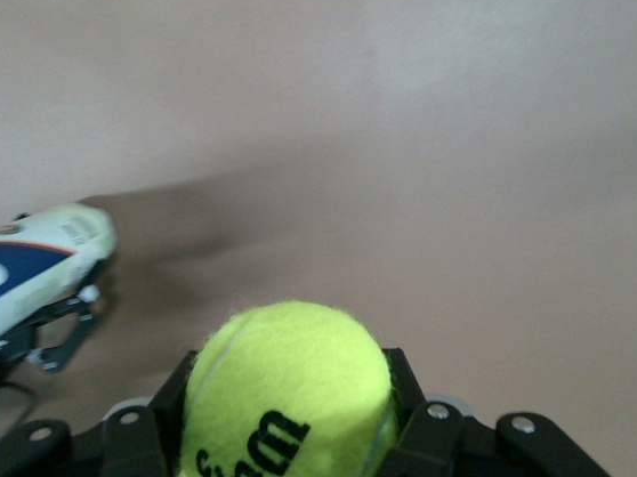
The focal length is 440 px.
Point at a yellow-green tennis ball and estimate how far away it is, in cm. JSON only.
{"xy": [290, 399], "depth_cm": 11.1}
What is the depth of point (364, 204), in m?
0.455
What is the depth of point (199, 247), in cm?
46.8
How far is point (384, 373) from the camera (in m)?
0.125
